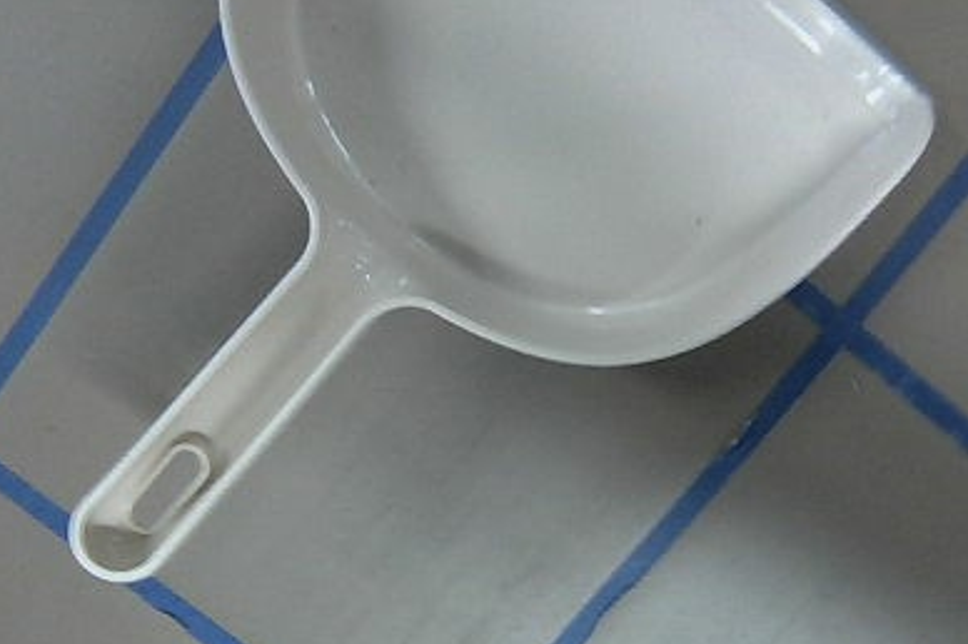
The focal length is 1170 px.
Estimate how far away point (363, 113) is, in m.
0.412
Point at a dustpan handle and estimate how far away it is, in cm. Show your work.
Position in the image: (233, 410)
Edges: (88, 570), (366, 263)
Span in the image = √((366 - 88)² + (570 - 263)²) = 414 px
True span ≈ 13.5 cm
Distance = focal length × true span / span in the image = 1170 × 13.5 / 414 = 38.2 cm
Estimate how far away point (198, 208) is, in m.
0.424
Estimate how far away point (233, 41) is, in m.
0.400
